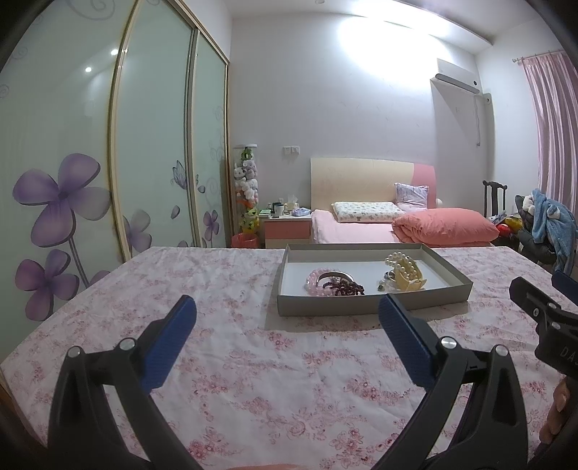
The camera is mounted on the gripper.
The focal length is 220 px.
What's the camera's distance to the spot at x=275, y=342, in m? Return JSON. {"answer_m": 0.245}
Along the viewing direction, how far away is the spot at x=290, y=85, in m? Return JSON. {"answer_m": 1.995}
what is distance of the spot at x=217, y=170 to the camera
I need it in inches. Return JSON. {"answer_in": 78.2}
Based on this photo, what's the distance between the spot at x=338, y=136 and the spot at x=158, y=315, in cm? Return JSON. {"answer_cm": 230.8}
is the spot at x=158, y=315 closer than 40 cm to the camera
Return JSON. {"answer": true}
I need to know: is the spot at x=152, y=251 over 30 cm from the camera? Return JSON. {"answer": true}
